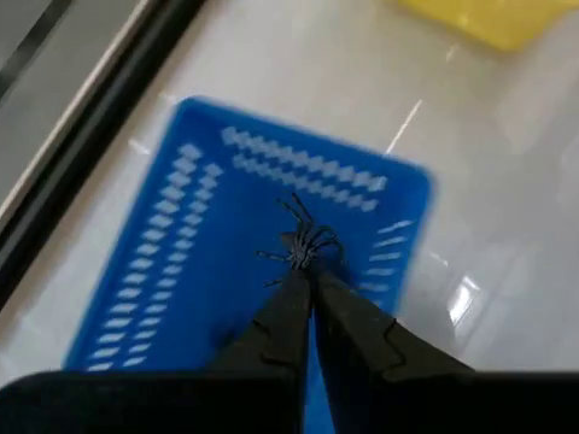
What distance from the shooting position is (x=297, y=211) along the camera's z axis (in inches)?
8.20

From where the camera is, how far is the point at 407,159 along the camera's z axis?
0.212 meters

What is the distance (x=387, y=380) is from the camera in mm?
56

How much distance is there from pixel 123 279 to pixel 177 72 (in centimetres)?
13.5

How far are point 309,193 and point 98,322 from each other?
0.384ft

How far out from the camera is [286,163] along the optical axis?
0.622 feet

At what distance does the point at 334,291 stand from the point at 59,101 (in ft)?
4.574

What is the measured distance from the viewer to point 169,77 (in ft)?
0.783

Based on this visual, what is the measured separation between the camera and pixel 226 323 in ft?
0.669

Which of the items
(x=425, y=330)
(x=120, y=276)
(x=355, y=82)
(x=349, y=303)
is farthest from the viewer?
(x=355, y=82)

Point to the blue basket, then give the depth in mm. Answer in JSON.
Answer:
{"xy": [176, 229], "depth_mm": 195}

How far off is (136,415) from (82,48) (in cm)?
147.8

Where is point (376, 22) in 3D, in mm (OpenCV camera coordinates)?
(51, -113, 229)

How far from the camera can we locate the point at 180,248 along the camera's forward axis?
202mm

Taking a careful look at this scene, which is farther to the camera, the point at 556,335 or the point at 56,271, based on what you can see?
the point at 56,271

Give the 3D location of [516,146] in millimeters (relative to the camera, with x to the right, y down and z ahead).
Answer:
(118, -37, 206)

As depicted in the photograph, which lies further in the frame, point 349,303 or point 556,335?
point 556,335

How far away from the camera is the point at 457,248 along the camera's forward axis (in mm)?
200

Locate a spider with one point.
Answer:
(300,245)
